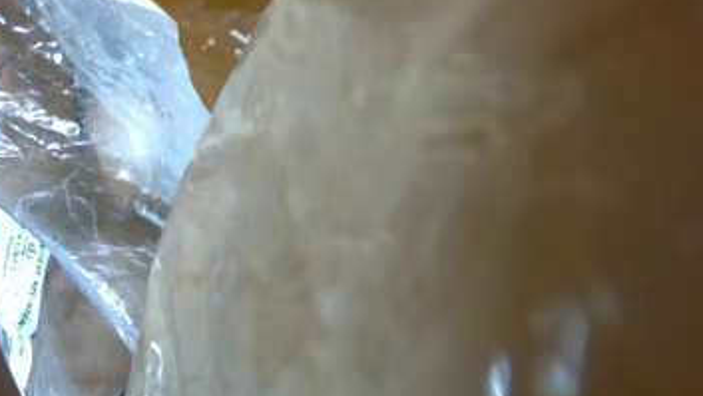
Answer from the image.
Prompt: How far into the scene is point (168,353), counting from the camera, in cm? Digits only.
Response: 8.0

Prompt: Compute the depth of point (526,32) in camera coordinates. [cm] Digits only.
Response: 7.0

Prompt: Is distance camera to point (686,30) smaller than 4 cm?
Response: nope

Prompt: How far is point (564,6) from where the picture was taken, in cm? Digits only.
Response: 6.7

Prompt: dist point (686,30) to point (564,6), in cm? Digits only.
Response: 1.1

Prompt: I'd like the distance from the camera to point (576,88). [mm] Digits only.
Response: 68

